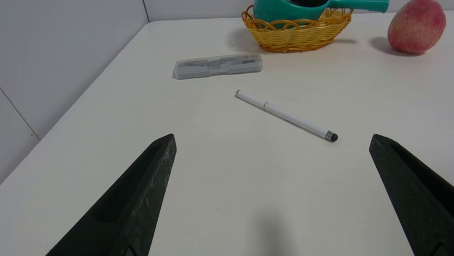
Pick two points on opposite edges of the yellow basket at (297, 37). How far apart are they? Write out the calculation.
Physical span ≈ 14.9 cm
Edges: (247, 27), (341, 31)
Apparent span = √((341 − 247)² + (31 − 27)²) = 94 px
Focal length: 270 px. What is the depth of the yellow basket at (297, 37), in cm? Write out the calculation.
Depth = focal length × physical span ÷ apparent span = 270 × 14.9 ÷ 94 = 42.8 cm
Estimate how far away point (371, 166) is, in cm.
24.6
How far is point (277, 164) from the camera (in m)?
0.253
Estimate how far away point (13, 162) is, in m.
0.271
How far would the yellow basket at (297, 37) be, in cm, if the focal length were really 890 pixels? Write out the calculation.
Depth = focal length × physical span ÷ apparent span = 890 × 14.9 ÷ 94 = 141.1 cm
